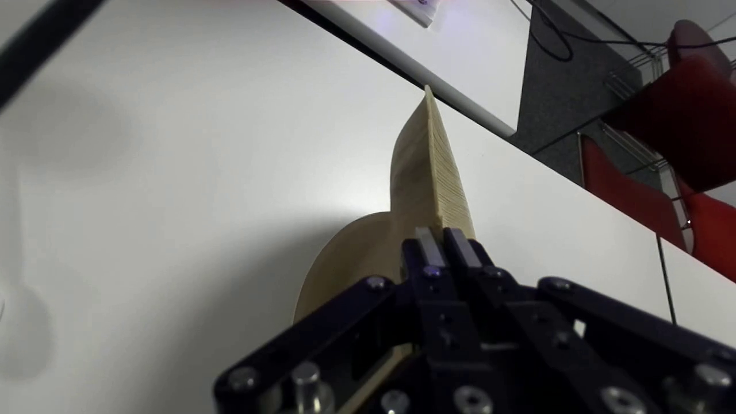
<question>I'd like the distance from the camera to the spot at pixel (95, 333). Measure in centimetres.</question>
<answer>It's 25.8 centimetres away.</answer>
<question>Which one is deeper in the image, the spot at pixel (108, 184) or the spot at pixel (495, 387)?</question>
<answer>The spot at pixel (108, 184).</answer>
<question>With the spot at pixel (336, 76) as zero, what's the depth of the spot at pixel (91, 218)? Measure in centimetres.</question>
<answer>Approximately -16.5 centimetres.</answer>
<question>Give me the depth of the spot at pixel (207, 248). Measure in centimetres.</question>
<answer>I'd say 31.2 centimetres.</answer>
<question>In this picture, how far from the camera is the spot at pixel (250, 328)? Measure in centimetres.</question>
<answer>The camera is 30.3 centimetres from the spot at pixel (250, 328).</answer>
